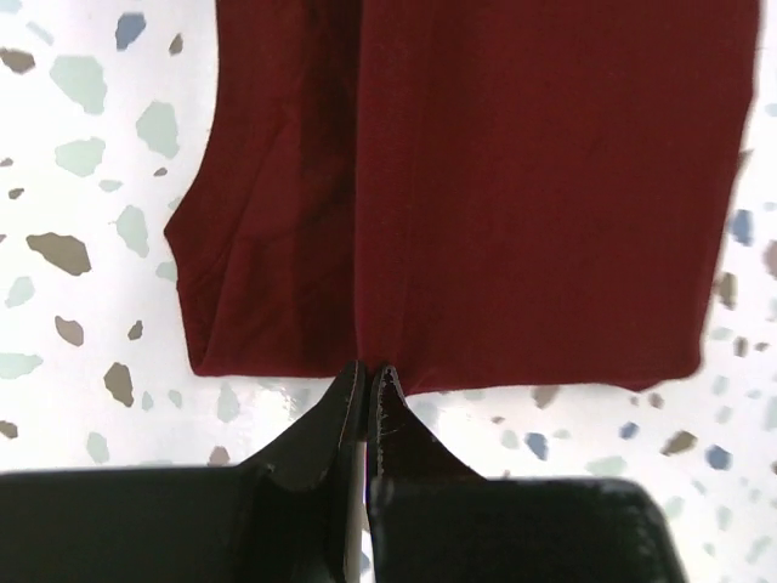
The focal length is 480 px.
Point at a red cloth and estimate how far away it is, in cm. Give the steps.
Pixel: (522, 236)
Edge pixels: (186, 196), (729, 196)
Size in the image = 729 - 186 = 543 px
Actual size ≈ 24.9 cm
Distance = focal length × actual size / size in the image = 480 × 24.9 / 543 = 22.0 cm
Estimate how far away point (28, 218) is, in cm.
18.4
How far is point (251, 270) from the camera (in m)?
0.20
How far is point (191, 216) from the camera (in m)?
0.19
